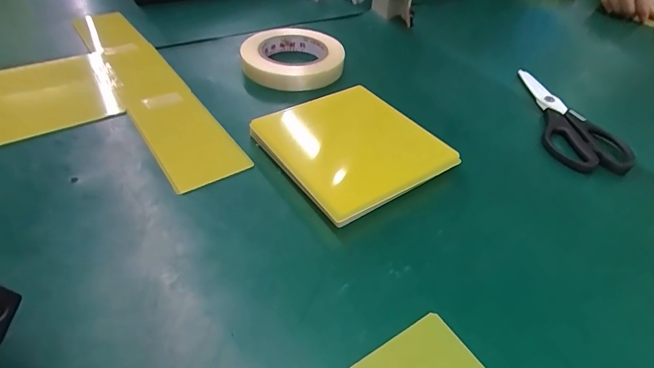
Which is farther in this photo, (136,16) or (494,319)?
(136,16)

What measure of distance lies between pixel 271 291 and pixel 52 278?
13.9 cm

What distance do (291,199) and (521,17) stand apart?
1.936ft

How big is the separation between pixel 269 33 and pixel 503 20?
0.410 metres

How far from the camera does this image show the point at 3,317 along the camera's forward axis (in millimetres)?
163

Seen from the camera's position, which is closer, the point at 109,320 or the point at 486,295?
the point at 109,320

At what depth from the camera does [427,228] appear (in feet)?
0.961

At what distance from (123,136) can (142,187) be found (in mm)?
73

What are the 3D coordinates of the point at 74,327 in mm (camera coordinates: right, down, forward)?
(-147, 83, 221)

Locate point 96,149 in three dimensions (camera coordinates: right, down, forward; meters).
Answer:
(-0.203, -0.030, 0.334)

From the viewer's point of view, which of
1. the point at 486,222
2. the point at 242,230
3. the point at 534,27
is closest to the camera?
the point at 242,230

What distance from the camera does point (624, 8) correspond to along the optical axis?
0.621 m

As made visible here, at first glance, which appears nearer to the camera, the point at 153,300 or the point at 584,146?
the point at 153,300

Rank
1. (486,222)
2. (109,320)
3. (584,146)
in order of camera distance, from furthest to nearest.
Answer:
1. (584,146)
2. (486,222)
3. (109,320)

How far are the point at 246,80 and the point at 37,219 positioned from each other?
237 millimetres

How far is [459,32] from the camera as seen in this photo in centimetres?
57.2

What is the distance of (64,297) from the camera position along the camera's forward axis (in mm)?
234

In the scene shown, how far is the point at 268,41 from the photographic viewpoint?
45.2 centimetres

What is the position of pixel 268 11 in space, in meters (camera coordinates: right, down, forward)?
(-0.091, -0.268, 0.587)

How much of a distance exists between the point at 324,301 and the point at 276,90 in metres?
0.254

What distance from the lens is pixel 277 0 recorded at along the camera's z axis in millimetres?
596

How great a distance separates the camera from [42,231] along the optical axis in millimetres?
261

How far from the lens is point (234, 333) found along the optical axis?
227 mm
